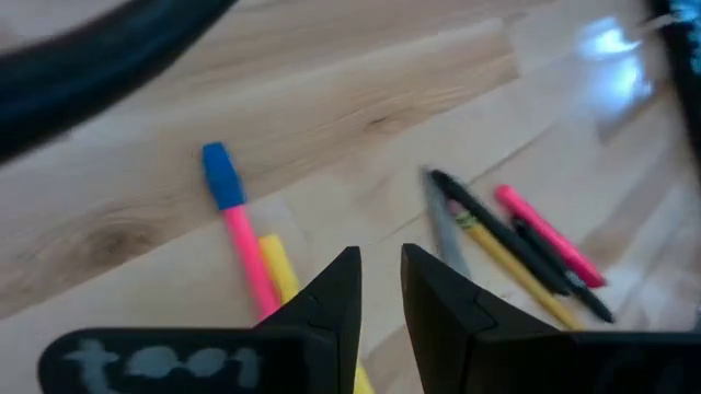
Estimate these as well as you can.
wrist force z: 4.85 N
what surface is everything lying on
It's all on a light wood-grain surface.
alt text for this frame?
A black gripper over a tabletop with colorful pens and pencils scattered on it.
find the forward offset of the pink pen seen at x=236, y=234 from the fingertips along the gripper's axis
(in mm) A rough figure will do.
About 26 mm
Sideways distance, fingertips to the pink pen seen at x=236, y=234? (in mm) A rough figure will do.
Left 55 mm
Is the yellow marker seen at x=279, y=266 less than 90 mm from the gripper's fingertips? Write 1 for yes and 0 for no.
1
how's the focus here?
soft and blurry overall
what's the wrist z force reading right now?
The wrist z force reads 4.85 N.
